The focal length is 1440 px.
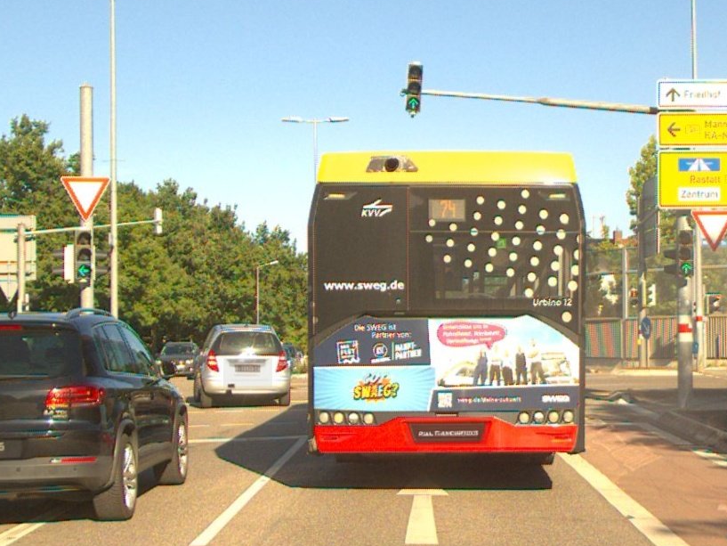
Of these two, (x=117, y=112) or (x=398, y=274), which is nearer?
(x=398, y=274)

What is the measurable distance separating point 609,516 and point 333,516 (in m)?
2.27

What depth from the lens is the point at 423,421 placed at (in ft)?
41.7

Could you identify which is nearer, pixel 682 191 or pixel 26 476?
pixel 26 476

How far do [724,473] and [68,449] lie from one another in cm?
720

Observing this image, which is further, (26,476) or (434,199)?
(434,199)

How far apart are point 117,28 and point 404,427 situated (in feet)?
58.9

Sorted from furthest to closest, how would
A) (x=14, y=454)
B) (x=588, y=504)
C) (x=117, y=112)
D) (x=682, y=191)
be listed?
(x=117, y=112) > (x=682, y=191) > (x=588, y=504) > (x=14, y=454)

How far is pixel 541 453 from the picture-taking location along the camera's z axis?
13241 millimetres

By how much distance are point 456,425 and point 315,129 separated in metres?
39.7

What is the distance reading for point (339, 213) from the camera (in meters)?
12.8

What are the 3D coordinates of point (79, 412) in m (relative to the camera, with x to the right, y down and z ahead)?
(-2.13, 1.00, 11.02)

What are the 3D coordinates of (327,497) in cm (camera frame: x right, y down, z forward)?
(-32, 191, 1288)

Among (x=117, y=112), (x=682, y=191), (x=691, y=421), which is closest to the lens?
(x=691, y=421)

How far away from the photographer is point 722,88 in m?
25.8

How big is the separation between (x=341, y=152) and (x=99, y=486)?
3.63 m

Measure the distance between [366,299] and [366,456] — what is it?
144cm

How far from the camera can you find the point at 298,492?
13237 mm

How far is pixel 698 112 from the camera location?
1018 inches

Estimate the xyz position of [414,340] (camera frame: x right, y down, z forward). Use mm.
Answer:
(449, 569, 12695)

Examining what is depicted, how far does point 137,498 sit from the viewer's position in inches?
491

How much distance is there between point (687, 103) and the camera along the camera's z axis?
25.9 meters

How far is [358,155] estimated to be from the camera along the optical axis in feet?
42.4
